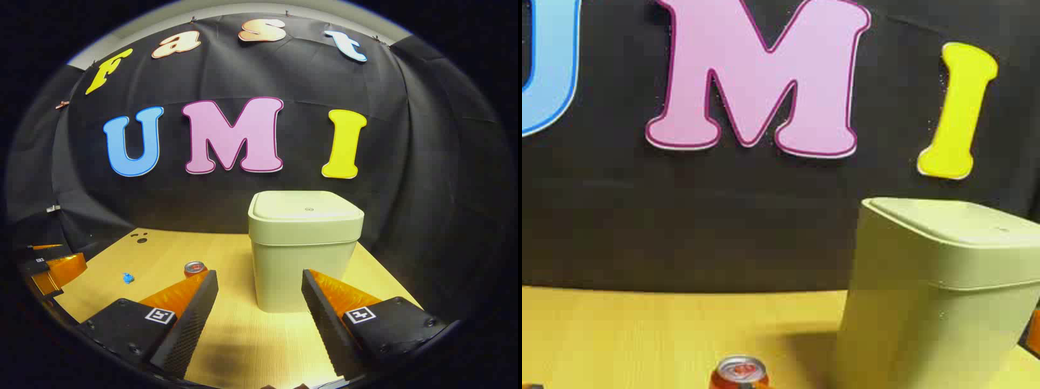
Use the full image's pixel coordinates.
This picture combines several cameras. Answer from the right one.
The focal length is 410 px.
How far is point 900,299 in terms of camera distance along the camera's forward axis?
0.371 m

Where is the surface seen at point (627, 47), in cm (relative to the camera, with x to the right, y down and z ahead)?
(-21.3, -25.5, 54.3)

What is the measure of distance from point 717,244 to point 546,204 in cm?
30.5

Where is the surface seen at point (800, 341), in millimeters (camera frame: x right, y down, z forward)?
(45, 261, 620)

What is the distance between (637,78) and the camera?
561 mm

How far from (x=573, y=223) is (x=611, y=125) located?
0.667ft

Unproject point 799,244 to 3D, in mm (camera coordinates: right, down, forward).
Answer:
(36, 102, 741)

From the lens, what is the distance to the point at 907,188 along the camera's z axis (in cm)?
72.7

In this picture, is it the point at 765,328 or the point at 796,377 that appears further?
the point at 765,328

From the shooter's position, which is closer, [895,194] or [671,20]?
[671,20]

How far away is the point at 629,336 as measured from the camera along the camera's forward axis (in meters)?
0.559

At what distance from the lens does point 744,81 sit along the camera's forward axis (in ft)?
1.988

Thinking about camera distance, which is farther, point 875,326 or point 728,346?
point 728,346

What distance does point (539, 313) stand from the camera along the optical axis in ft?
1.864

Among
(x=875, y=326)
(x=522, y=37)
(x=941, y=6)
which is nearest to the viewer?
(x=875, y=326)

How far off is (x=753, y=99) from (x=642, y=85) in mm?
173

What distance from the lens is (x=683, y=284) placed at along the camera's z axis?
71.8 centimetres

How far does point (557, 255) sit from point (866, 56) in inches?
26.01

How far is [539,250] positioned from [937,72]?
80.0 cm

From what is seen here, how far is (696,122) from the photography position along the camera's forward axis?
607mm

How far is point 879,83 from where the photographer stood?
652 mm

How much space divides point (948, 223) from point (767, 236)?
40.2 cm

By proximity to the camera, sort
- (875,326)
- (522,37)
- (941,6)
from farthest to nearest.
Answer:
(941,6), (522,37), (875,326)
